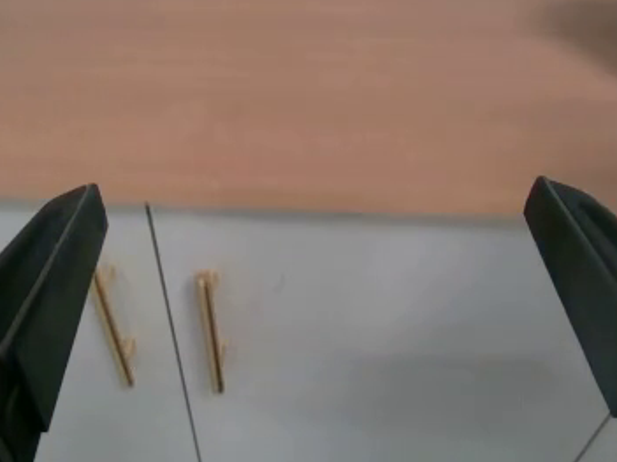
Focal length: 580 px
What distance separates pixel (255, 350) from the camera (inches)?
19.7
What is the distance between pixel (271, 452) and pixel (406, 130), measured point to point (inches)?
16.4
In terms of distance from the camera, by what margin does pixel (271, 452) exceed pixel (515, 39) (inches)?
4.3
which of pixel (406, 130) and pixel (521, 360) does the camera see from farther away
pixel (521, 360)
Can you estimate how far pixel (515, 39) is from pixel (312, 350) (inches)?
13.4
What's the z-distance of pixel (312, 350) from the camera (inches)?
19.6
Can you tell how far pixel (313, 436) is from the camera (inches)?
24.2
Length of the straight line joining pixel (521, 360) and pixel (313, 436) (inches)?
9.3
